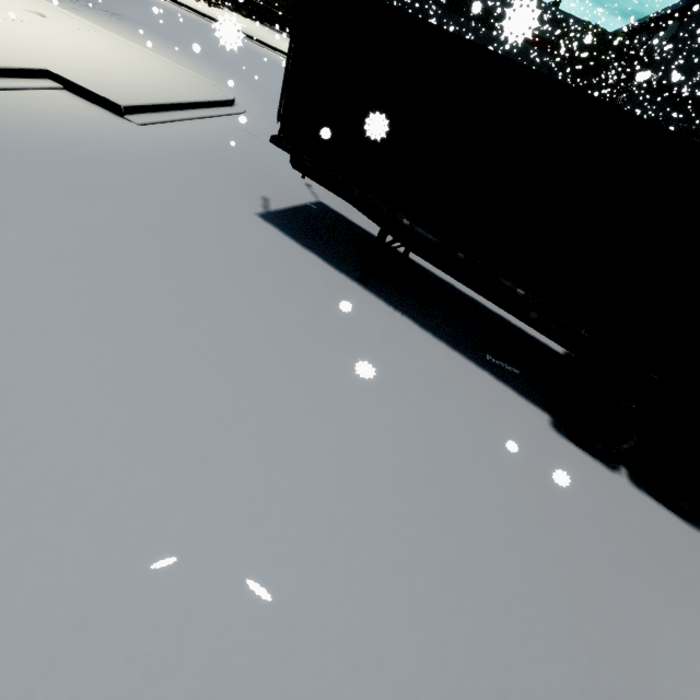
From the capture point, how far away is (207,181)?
7.37m

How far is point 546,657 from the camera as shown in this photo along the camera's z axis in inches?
122

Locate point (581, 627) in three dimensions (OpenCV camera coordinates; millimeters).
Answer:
(2245, 2691, 3396)

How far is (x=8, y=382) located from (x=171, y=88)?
10643mm

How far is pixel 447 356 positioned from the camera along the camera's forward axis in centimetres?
582

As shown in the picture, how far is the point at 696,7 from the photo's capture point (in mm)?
10820

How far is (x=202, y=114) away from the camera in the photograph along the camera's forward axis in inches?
394

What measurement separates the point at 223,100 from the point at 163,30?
10.8 m

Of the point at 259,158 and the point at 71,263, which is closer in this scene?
the point at 71,263

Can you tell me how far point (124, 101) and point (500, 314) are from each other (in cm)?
991

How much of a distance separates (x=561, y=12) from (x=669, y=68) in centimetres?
1324

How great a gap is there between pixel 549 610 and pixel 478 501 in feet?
3.64

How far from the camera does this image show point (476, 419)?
4965 mm

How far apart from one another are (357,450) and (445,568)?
4.63 feet

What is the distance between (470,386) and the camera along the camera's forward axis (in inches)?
214

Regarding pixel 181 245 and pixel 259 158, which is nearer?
pixel 181 245

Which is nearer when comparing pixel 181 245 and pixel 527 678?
pixel 527 678

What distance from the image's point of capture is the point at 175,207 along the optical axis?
20.6ft

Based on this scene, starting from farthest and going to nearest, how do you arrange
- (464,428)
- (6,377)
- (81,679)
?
(464,428) > (6,377) > (81,679)

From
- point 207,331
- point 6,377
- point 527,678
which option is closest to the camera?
point 527,678

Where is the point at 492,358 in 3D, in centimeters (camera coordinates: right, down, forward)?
(254, 15, 623)

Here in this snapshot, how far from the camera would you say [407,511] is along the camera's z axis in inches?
143

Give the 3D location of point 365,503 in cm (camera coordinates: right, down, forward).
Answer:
(16, 156, 355)
